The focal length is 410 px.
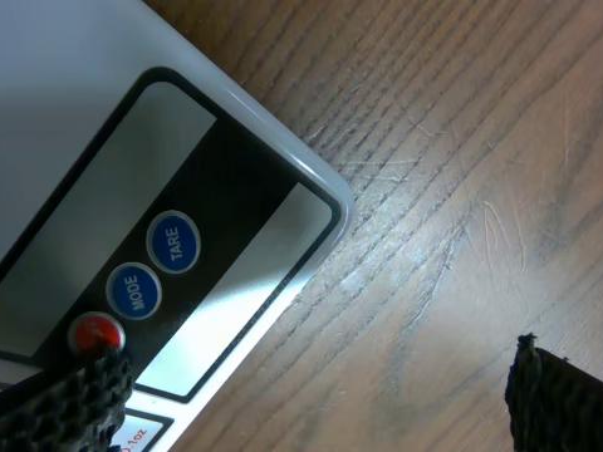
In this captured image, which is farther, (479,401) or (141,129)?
(479,401)

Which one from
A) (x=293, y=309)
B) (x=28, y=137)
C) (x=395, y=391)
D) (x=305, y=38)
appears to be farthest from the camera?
(x=395, y=391)

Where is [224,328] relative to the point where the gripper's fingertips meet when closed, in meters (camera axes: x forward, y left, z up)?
(0.010, 0.023, 0.008)

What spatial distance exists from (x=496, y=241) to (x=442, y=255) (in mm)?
24

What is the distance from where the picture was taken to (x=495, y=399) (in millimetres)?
189

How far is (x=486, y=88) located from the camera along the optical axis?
12.2 centimetres

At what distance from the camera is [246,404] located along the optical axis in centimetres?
13.9

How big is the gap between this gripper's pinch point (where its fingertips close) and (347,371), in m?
0.059

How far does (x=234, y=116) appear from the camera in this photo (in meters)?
0.082

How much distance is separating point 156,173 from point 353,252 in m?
0.069

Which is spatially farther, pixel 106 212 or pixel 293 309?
pixel 293 309

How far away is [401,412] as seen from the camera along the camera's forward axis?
0.168m

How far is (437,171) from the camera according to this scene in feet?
0.419

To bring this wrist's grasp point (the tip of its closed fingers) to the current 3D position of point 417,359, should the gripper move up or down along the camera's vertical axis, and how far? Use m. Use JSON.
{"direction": "down", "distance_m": 0.019}

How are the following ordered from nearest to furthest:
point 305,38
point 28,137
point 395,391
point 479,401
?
point 28,137, point 305,38, point 395,391, point 479,401

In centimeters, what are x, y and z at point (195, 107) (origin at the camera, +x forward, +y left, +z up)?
(7.8, 2.0, 2.3)

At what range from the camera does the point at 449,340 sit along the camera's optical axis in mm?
161

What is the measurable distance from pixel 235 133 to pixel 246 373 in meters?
0.084

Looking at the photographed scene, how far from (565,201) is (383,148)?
86 mm

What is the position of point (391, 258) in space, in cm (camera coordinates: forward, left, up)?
(13.5, -3.0, -1.1)

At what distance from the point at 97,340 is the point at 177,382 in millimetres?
25

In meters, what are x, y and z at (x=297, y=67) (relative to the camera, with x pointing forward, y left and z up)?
(0.102, 0.001, 0.040)

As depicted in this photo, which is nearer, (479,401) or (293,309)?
(293,309)

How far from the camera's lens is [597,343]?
0.655 ft

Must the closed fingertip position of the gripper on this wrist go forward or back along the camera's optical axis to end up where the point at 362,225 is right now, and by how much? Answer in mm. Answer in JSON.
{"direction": "forward", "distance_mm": 31}

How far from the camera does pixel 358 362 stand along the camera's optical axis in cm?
14.9

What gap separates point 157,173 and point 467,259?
11.3 centimetres
